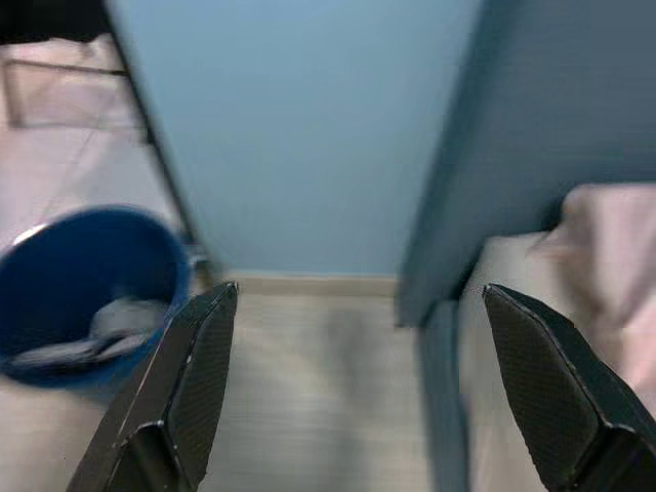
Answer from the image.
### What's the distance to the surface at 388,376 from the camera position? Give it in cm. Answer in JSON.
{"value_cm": 78.1}

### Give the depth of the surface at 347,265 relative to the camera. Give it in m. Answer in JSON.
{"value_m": 0.824}

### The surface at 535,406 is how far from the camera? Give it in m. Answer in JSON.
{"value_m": 0.086}

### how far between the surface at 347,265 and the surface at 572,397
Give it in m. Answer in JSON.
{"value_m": 0.751}

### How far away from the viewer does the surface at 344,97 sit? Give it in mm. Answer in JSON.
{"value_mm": 519}

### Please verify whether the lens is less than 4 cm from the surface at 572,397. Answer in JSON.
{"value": false}

